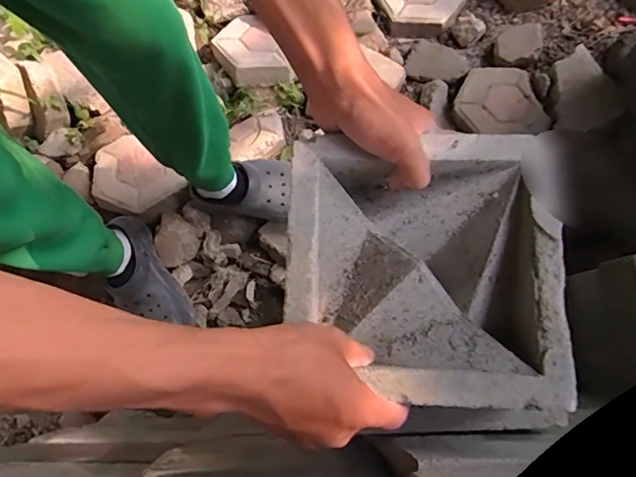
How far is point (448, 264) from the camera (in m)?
0.339
